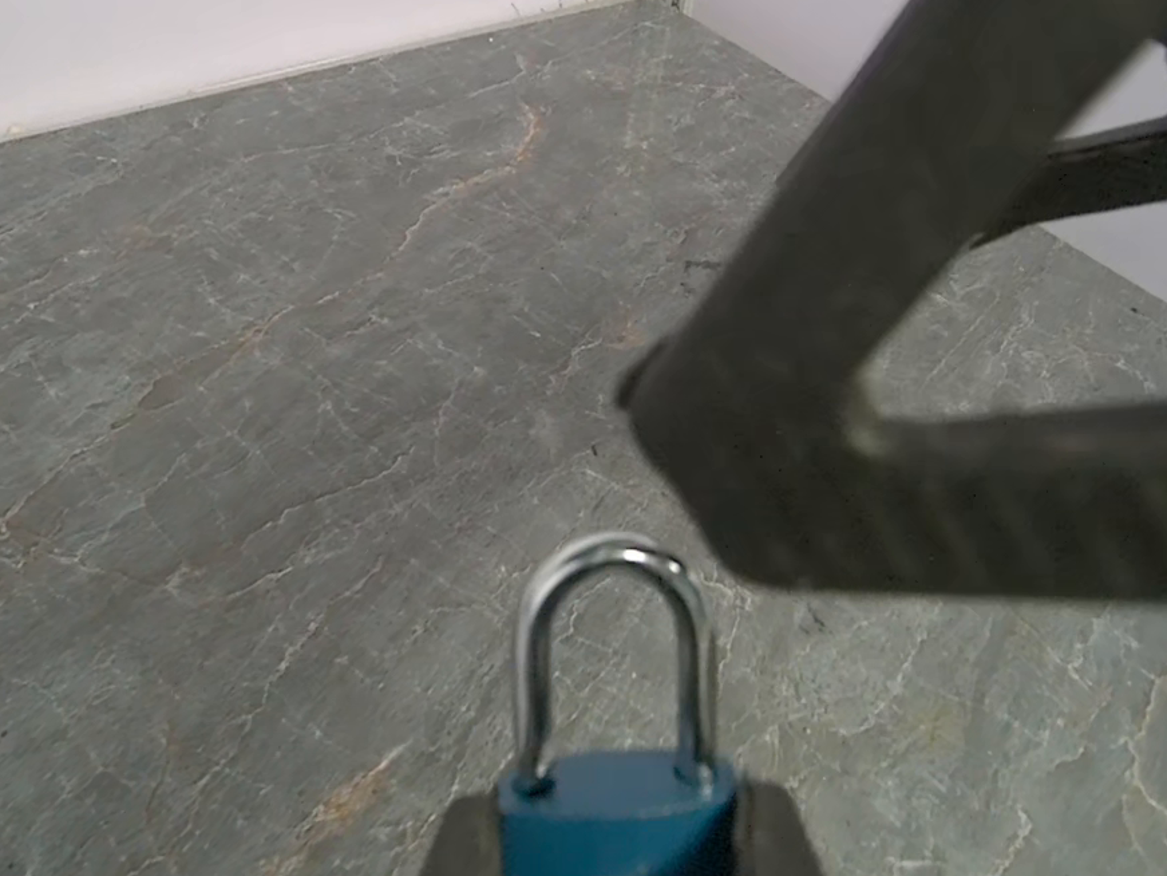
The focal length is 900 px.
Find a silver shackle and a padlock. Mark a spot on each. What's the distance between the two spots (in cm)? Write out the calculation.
Silver shackle: pixel (695, 765), depth ≈ 9.3 cm
Padlock: pixel (614, 821), depth ≈ 8.8 cm
Gap across the image ≈ 0.9 cm
Depth gap = 9.3 - 8.8 = 0.5 cm
Distance = √(gap across the image² + depth gap²) = √(0.9² + 0.5²) = 1.0 cm
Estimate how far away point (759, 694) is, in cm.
32.6
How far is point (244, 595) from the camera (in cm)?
32.6
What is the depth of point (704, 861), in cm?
8.9
